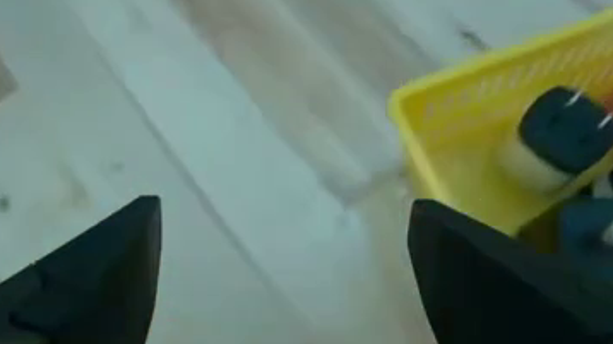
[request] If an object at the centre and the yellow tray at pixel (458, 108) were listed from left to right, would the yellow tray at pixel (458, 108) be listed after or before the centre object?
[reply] after
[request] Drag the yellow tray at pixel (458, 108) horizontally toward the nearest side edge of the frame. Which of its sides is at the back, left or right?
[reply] left
